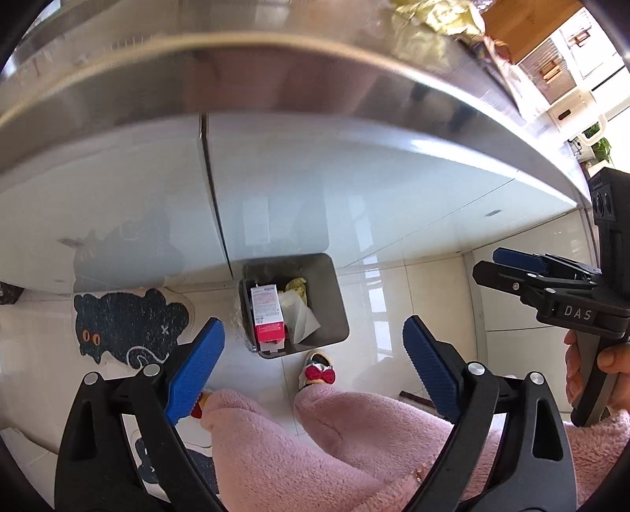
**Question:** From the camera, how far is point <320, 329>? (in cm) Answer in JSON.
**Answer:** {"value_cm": 55.3}

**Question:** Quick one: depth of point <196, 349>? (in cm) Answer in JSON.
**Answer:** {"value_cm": 8.1}

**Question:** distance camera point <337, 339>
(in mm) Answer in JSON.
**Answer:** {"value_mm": 483}

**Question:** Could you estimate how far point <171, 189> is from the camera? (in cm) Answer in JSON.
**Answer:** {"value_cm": 17.2}

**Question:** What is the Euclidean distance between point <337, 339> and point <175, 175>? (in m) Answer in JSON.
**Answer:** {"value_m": 0.433}

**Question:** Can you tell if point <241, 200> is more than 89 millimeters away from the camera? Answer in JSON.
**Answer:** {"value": true}

